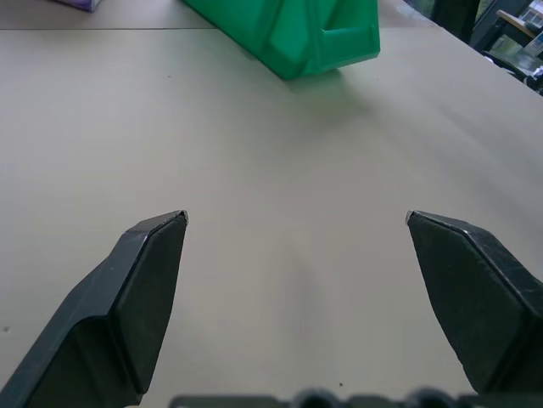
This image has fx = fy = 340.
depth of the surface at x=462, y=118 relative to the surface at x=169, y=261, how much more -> Roughly 27.9 centimetres.
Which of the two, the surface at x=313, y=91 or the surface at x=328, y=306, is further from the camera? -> The surface at x=313, y=91.
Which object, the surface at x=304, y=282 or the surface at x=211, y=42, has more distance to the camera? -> The surface at x=211, y=42.
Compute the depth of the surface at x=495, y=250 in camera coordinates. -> Roughly 7.2 centimetres.
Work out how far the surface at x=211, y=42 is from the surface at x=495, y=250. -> Roughly 25.8 centimetres.
